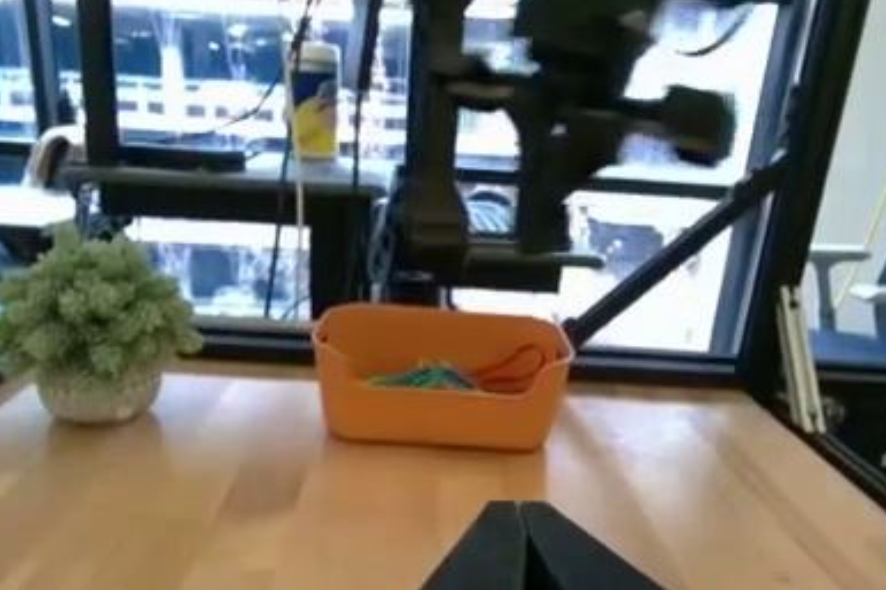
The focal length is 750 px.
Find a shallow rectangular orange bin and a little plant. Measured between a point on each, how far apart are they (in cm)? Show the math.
Shallow rectangular orange bin: at (379, 340), depth ~ 68.3 cm
Little plant: at (92, 322), depth ~ 52.3 cm
Gap in the image plane ~ 19.2 cm
Depth gap = 68.3 - 52.3 = 16.0 cm
Distance = sqrt(gap in the image plane**2 + depth gap**2) = sqrt(19.2**2 + 16.0**2) = 25.0 cm
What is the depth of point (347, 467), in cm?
54.2
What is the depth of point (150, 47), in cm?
284.8
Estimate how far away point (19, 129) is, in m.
2.714
